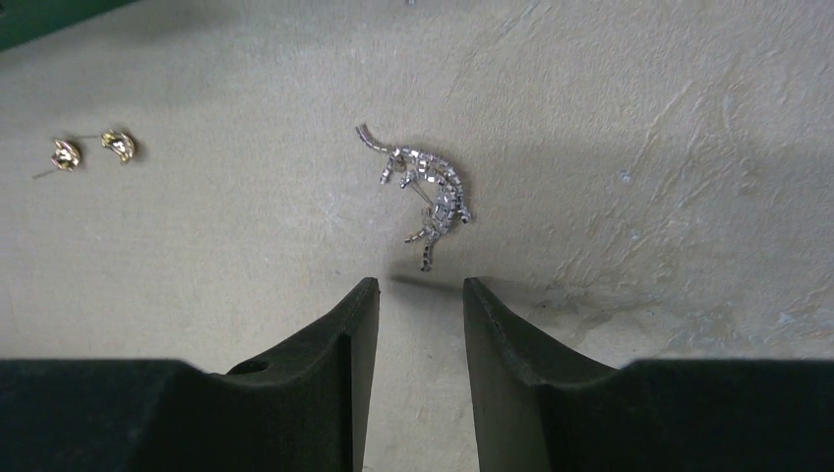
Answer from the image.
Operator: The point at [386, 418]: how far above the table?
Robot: 0.0 in
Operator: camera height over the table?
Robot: 5.2 in
